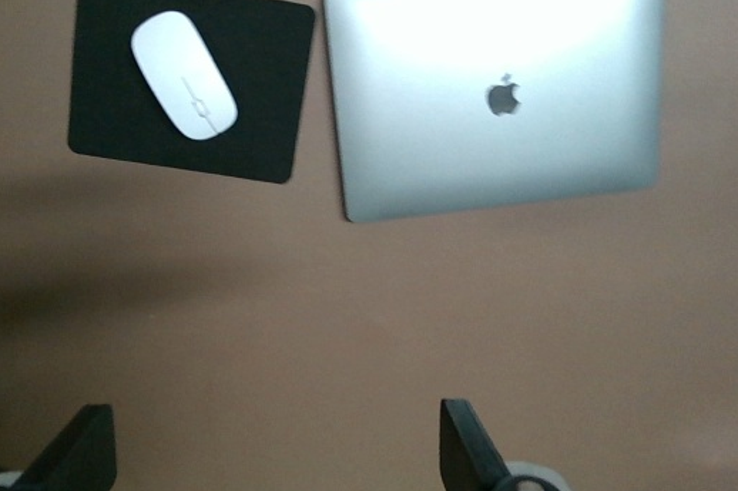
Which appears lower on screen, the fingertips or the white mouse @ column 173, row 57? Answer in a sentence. In the camera image, the fingertips appear lower than the white mouse @ column 173, row 57.
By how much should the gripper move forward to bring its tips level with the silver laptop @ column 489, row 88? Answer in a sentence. The forward distance from the fingertips along the tool axis to the silver laptop @ column 489, row 88 is 34.9 cm.
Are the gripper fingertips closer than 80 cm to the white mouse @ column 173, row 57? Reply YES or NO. YES
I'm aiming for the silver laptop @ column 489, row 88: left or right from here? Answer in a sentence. Aligning the TCP with the silver laptop @ column 489, row 88 requires a shift to the right.
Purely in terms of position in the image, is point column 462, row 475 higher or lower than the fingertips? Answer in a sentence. Point column 462, row 475 is lower in the image.
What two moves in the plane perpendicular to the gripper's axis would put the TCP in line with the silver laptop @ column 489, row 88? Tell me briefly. Move 16.8 cm right and 13.8 cm up.
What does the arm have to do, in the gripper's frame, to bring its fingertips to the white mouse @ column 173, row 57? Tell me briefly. You'd move 11.1 cm left, 16.1 cm up and 32.0 cm forward.
